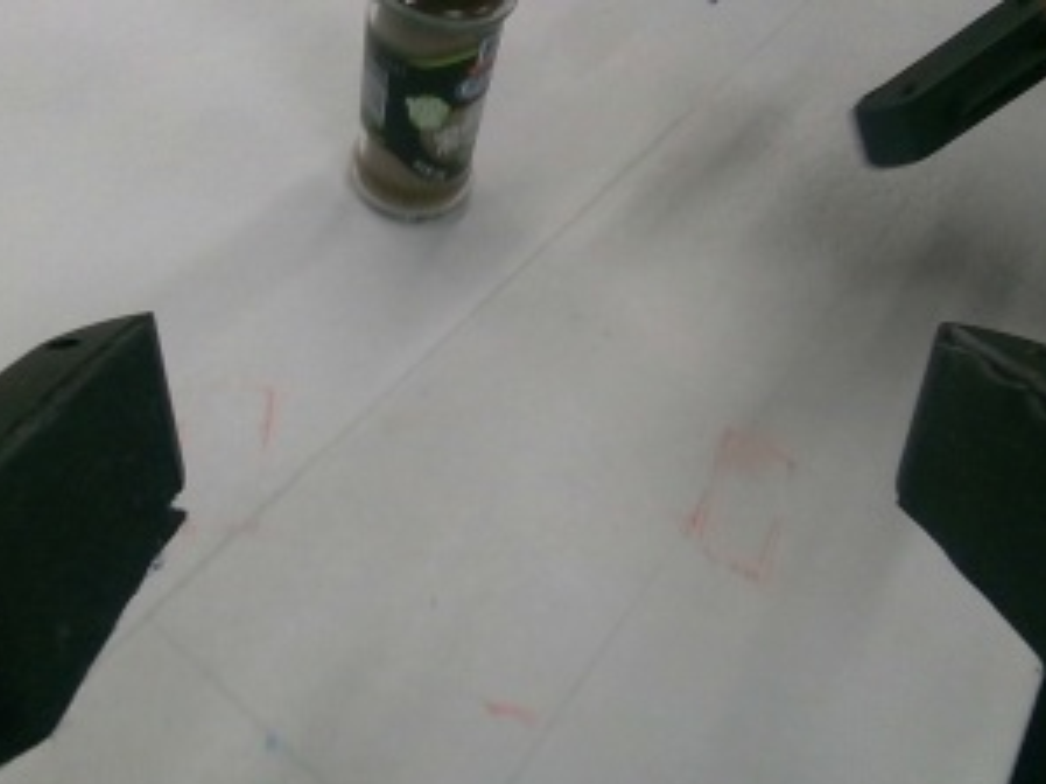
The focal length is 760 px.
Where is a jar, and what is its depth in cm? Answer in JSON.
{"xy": [428, 36], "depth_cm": 19.1}
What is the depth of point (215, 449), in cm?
20.3
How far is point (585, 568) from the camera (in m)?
0.21
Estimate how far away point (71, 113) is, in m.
0.25
